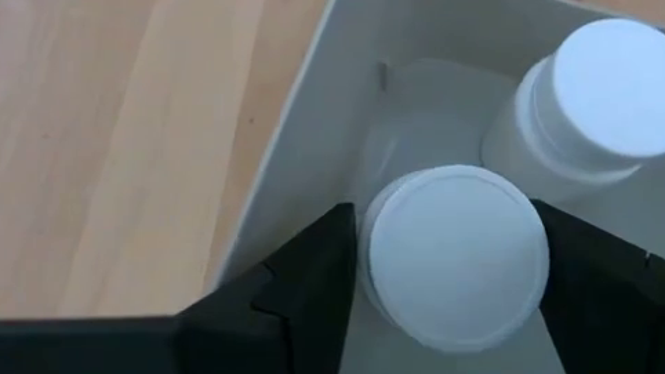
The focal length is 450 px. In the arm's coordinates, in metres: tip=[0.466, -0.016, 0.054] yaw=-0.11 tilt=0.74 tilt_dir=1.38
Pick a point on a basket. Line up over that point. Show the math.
Basket: at (365, 10)
Where the gripper would land: (435, 214)
Error right in the picture ~ -0.020 m
Error up in the picture ~ 0.059 m
Picture right, in the arm's axes = (cos(yaw), sin(yaw)) = (cos(-0.11), sin(-0.11)) = (0.994, -0.110)
Picture up, in the arm's axes = (-sin(yaw), cos(yaw)) = (0.110, 0.994)
Move = error right * picture right + error up * picture up = -0.020 * (0.994, -0.110) + 0.059 * (0.110, 0.994) = (-0.013, 0.061) m
Target = tip + move = (0.466, -0.016) + (-0.013, 0.061) = (0.453, 0.045) m
Distance to move = sqrt((-0.013)**2 + 0.061**2) = 0.062 m
Lined up to begin with (within 0.02 m)? 0.062 >= 0.02, so no
